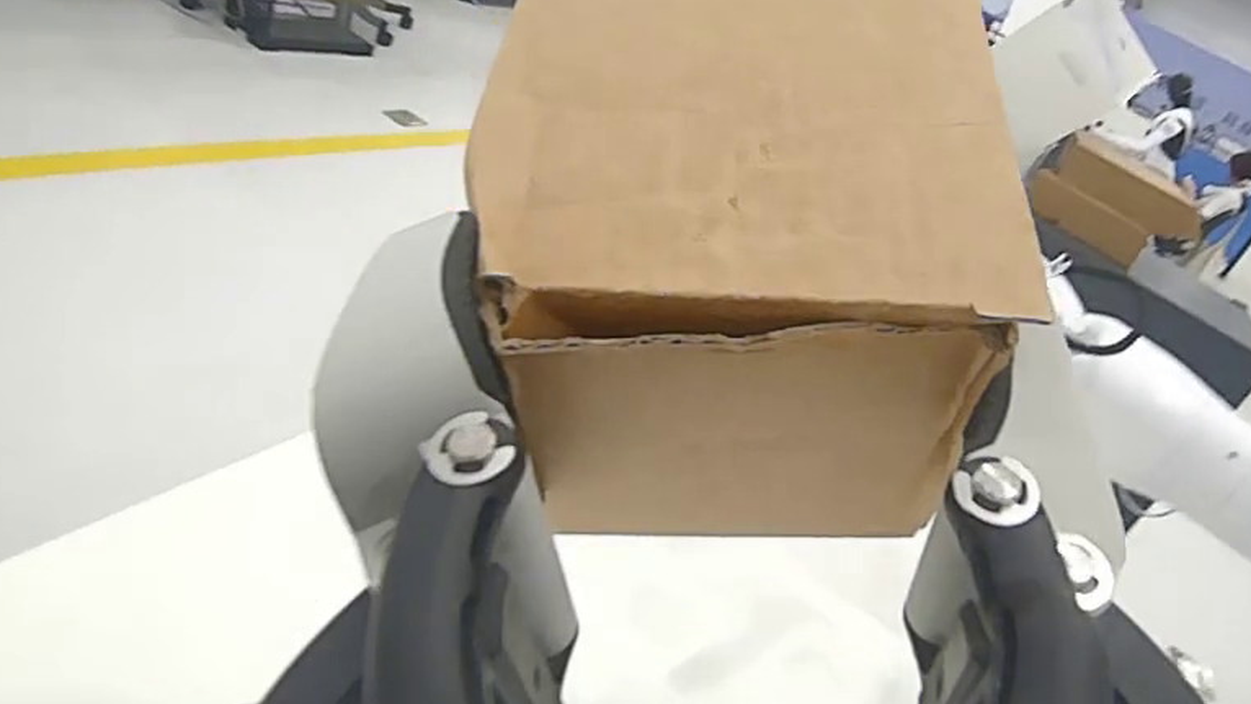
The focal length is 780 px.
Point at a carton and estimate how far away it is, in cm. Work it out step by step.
Position in the image: (752, 209)
Edges: (480, 238), (1036, 244)
Apparent span = sqrt((1036 - 480)^2 + (244 - 238)^2) = 556 px
True span: about 7.3 cm
Distance from the camera = focal length * true span / apparent span = 780 * 7.3 / 556 = 10.2 cm
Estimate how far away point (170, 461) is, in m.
1.270
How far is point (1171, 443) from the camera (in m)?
0.535
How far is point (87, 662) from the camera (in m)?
0.389
